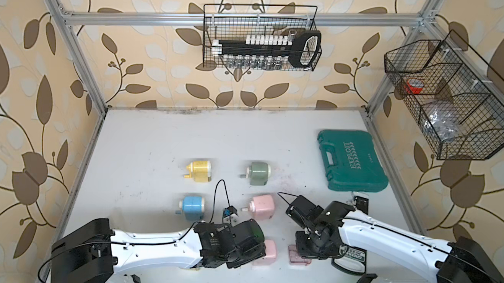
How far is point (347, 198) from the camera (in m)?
0.958
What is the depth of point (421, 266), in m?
0.461
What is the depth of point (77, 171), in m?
1.091
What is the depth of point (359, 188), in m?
0.954
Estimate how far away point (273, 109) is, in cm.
123.8
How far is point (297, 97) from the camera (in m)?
1.218
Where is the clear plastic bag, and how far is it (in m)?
(436, 121), 0.714 m
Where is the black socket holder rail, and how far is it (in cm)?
(302, 46), 84.4 cm
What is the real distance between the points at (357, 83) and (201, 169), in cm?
73.8
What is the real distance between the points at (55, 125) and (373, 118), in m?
1.279
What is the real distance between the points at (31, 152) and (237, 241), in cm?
65.2
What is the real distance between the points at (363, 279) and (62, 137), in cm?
101.7
